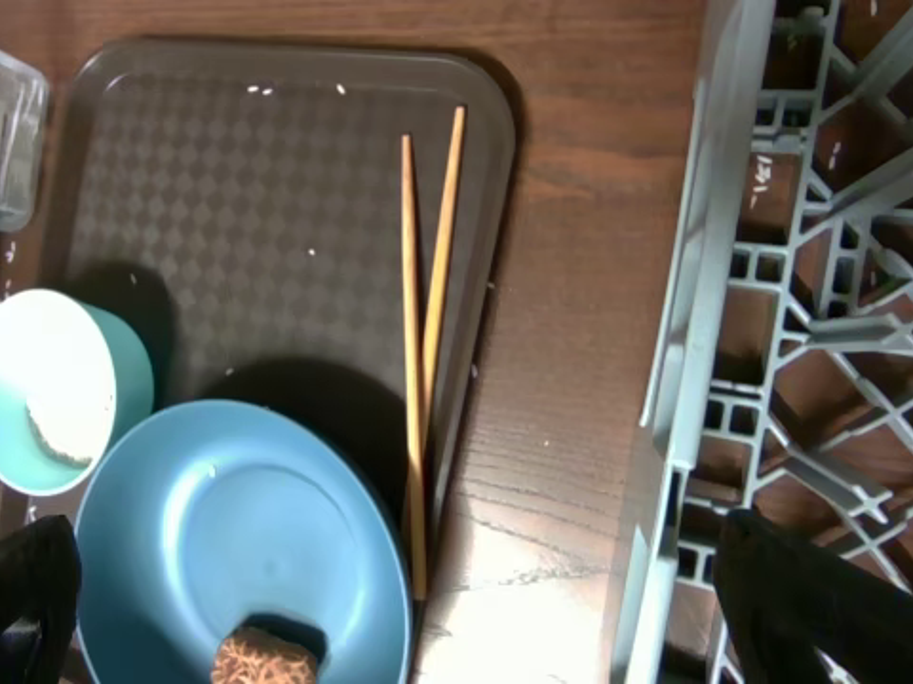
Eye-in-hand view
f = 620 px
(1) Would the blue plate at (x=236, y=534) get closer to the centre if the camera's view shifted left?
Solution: yes
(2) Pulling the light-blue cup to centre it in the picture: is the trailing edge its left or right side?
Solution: left
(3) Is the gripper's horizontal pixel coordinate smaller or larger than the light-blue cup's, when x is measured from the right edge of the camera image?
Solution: smaller
